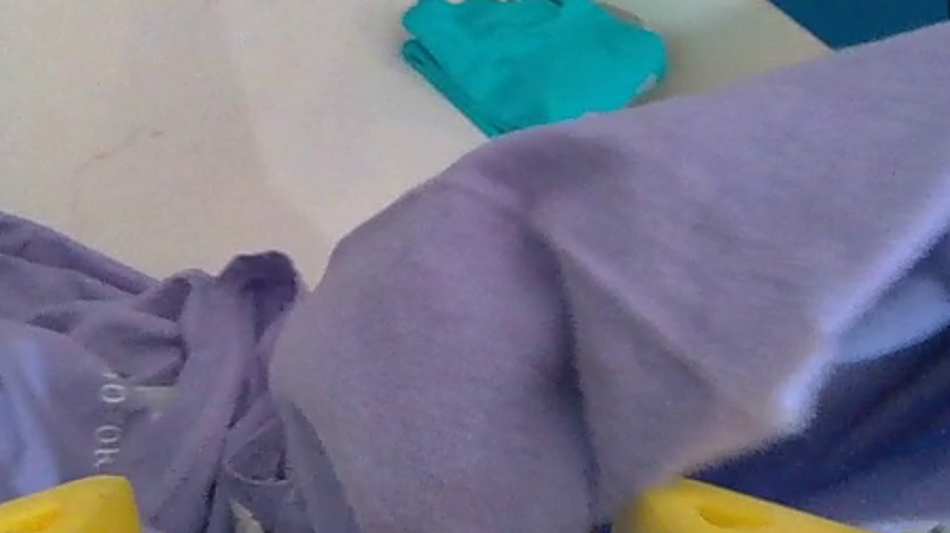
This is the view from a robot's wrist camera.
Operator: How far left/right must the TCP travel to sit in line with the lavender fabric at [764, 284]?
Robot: Right 3.9cm
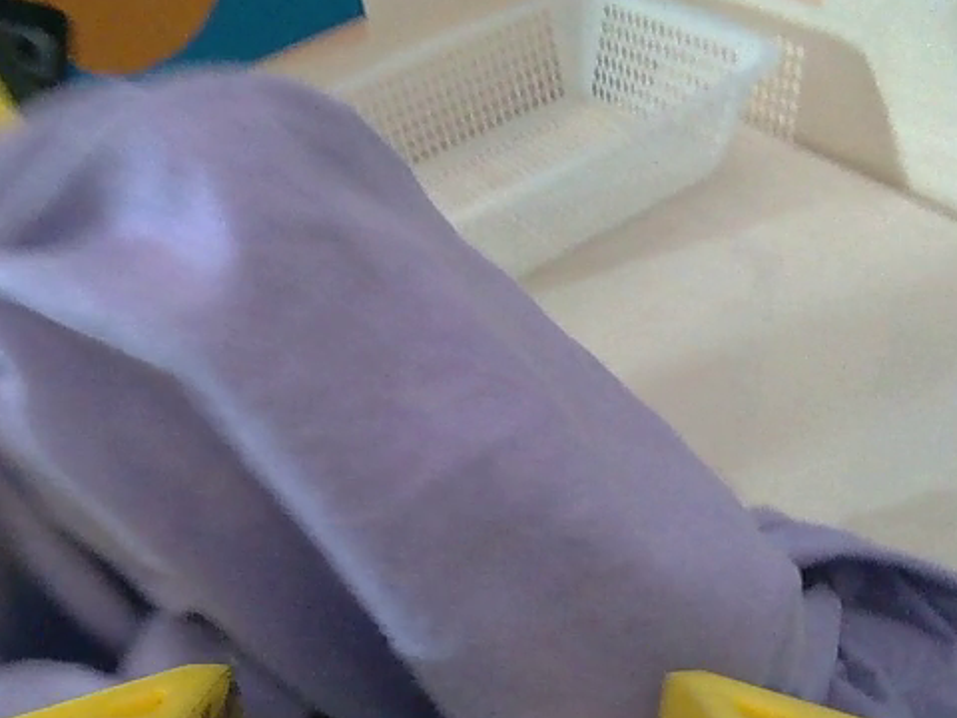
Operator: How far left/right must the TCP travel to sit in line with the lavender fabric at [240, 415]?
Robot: Left 2.2cm
